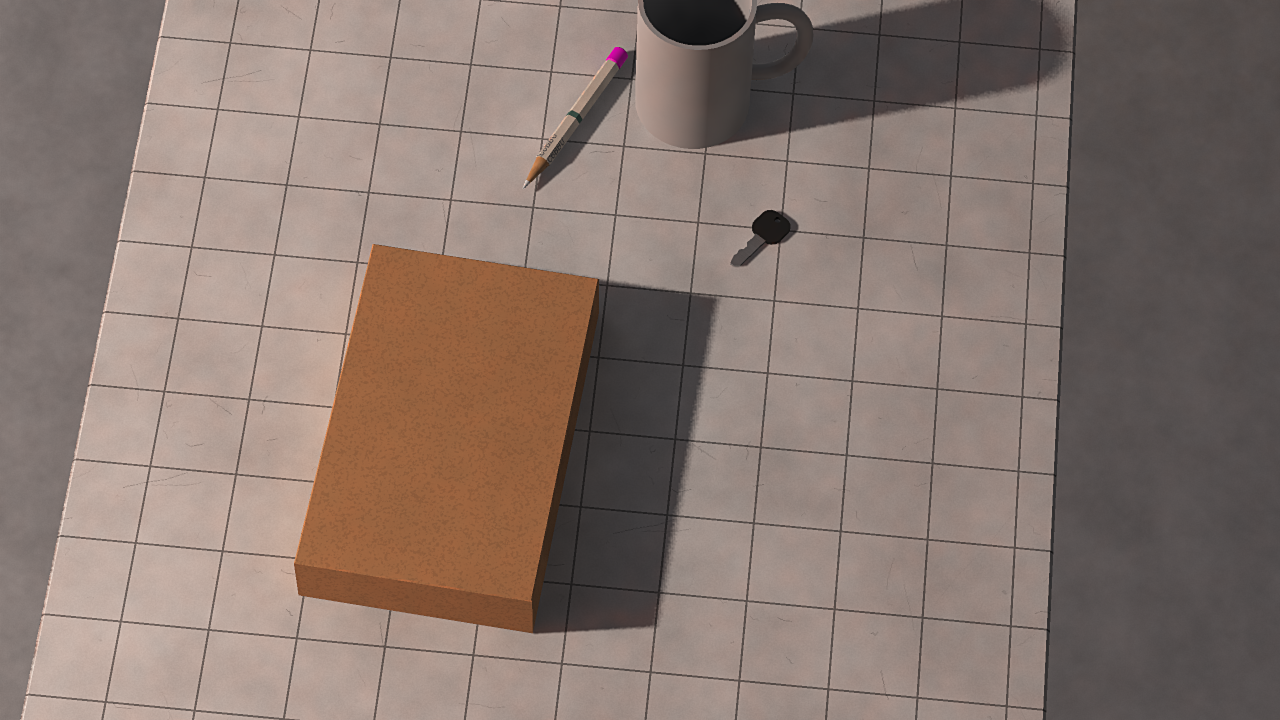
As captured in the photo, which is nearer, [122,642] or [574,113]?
[122,642]

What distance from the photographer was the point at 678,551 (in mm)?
2045

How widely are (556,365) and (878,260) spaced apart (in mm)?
219

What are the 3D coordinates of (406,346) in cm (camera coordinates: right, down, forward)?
(-13.4, -0.8, 206.2)

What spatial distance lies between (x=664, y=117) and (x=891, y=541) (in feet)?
0.993

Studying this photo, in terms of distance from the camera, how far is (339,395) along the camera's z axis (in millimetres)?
2045

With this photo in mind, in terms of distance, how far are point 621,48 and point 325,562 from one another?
1.336ft

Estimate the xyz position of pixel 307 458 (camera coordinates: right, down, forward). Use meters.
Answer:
(-0.192, 0.057, 2.071)

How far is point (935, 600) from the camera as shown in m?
2.032

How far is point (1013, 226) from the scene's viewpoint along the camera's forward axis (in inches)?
84.99

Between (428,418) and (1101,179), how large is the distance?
1171mm

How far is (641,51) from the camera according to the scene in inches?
83.93

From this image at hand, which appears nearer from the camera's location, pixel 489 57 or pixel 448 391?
pixel 448 391

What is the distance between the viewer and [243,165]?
7.124ft

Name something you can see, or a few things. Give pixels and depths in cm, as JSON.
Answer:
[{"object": "mug", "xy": [705, 77], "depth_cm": 211.8}, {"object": "pencil", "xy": [577, 113], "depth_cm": 218.3}]

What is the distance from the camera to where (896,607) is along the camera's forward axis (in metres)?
2.029

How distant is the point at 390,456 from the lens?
2.025 metres
